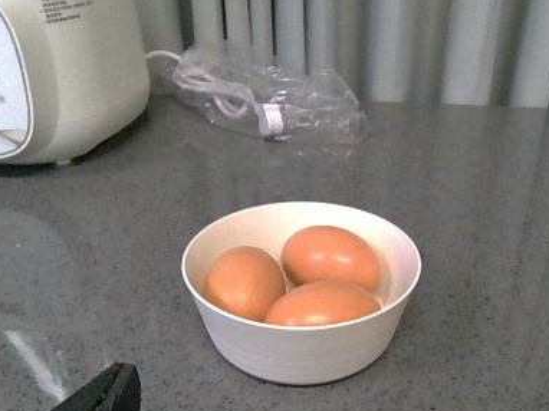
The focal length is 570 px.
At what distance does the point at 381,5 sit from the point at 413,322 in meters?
0.46

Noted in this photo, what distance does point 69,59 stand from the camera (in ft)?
1.55

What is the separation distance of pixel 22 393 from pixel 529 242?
0.32 m

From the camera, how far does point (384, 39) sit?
0.68 metres

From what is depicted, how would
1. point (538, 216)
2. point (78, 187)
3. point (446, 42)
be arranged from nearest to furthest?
point (538, 216) < point (78, 187) < point (446, 42)

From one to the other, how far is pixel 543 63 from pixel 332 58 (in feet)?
0.80

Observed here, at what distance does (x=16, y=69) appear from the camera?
0.44m

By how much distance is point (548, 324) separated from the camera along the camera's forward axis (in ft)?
0.99

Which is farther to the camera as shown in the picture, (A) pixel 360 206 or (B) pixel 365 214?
(A) pixel 360 206

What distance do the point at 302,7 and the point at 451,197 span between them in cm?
31.7

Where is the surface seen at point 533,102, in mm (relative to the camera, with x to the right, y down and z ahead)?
(312, -124, 678)

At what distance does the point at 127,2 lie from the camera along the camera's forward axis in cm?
54.2

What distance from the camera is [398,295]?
0.943 ft

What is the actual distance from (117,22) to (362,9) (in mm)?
296

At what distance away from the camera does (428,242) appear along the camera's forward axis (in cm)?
38.9

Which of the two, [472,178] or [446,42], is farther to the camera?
[446,42]

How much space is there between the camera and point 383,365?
0.28m

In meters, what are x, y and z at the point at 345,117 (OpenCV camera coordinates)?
(0.071, -0.087, 0.573)

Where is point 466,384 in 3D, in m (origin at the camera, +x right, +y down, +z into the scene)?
(0.092, 0.086, 0.263)

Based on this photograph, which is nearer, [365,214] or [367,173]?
[365,214]

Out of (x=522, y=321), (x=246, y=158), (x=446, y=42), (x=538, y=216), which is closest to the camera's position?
(x=522, y=321)

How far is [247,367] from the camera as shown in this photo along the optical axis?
265mm

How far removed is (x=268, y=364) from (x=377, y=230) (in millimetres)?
104
